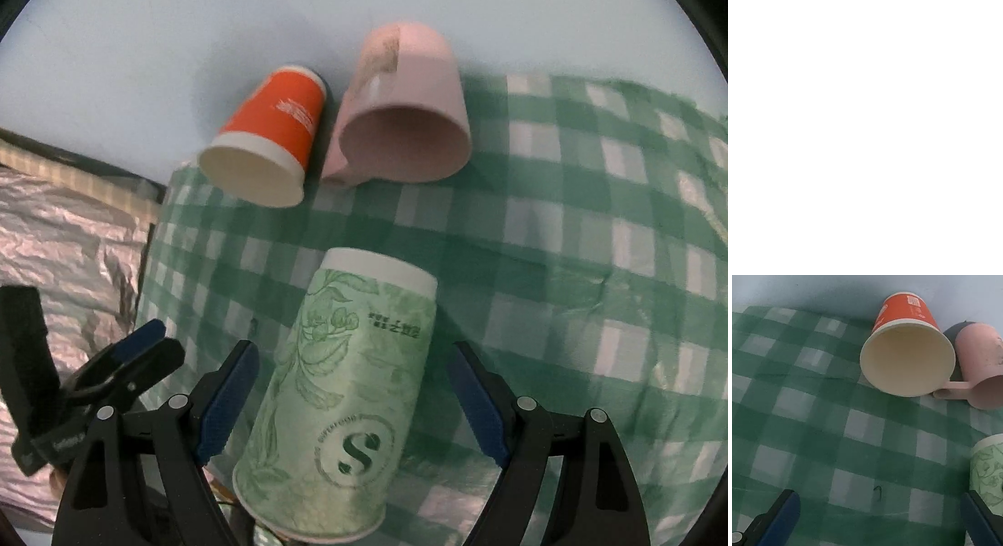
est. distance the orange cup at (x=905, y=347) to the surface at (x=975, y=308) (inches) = 5.8
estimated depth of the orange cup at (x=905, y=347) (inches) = 7.5
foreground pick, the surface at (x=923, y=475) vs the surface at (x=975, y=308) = surface at (x=923, y=475)
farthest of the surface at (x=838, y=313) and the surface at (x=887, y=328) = surface at (x=838, y=313)
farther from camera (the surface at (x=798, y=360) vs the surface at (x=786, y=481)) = surface at (x=798, y=360)
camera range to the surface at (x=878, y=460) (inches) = 7.7
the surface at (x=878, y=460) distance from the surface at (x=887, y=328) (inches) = 4.6
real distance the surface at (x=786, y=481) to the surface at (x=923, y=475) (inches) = 4.9
